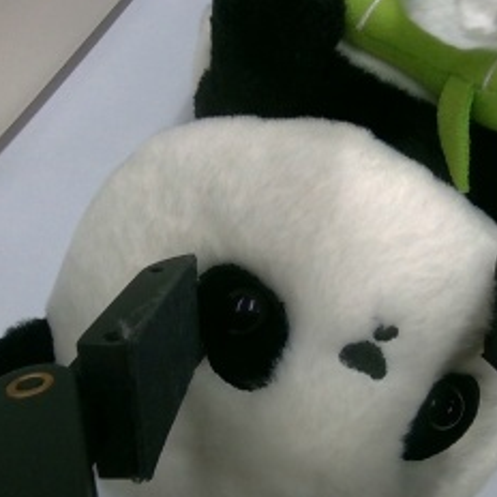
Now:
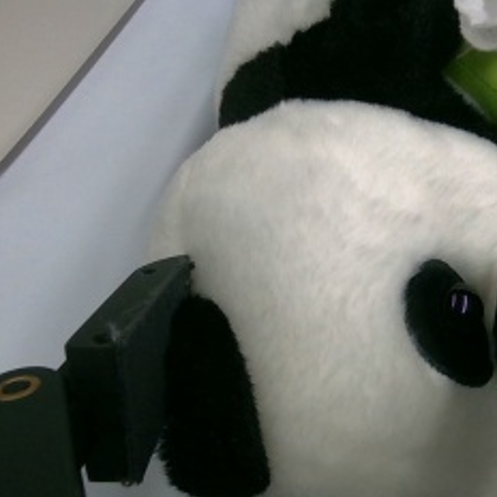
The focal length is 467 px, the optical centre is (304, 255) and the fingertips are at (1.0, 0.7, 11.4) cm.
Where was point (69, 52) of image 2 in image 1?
[58, 40]
